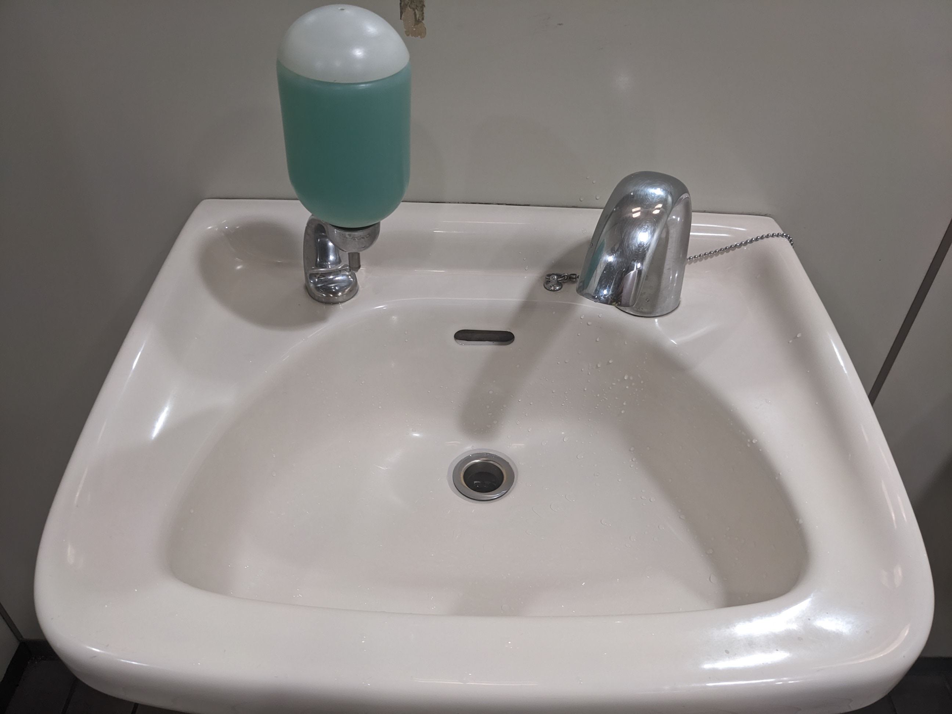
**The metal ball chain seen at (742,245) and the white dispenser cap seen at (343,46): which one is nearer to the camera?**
The white dispenser cap is in front.

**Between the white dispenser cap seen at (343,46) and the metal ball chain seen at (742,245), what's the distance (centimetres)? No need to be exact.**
It comes to 37 centimetres.

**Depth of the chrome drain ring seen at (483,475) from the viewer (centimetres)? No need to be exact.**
I'd say 77 centimetres.

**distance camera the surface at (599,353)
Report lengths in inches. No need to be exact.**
The surface at (599,353) sits about 30 inches away.

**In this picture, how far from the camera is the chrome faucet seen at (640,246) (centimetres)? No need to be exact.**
It's 64 centimetres away.

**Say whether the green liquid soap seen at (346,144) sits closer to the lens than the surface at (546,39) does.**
Yes

